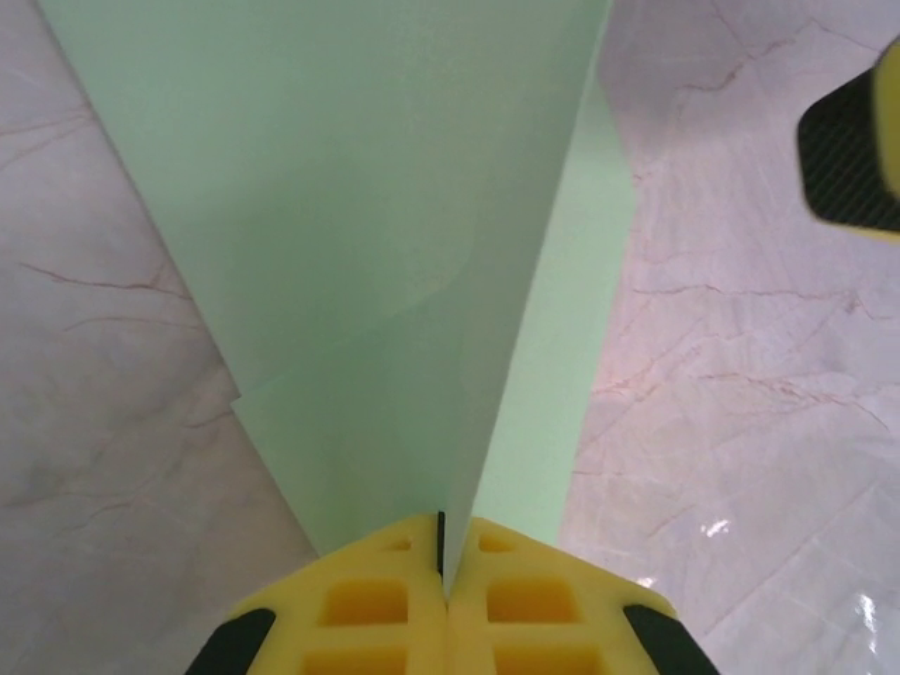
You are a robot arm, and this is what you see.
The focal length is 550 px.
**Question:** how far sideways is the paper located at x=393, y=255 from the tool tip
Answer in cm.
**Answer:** left by 1.0 centimeters

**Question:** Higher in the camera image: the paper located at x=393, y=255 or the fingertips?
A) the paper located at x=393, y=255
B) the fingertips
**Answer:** A

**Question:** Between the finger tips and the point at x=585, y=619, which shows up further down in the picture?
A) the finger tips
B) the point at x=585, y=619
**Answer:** B

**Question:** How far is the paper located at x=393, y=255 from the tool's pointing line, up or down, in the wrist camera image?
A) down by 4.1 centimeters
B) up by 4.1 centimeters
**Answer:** B

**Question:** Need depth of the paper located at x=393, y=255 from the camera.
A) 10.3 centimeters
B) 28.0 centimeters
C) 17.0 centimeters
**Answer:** A

